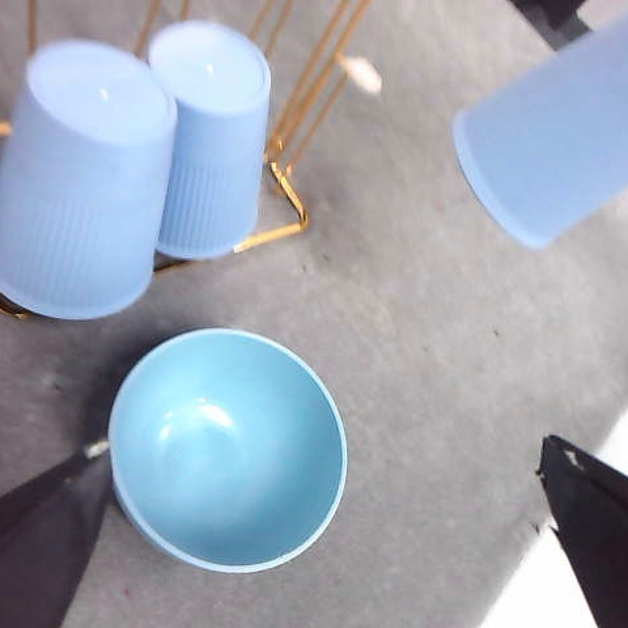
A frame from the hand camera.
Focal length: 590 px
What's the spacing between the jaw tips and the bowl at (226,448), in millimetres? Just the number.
224

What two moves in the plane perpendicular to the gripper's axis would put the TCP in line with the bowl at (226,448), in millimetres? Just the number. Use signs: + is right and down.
-58, 117

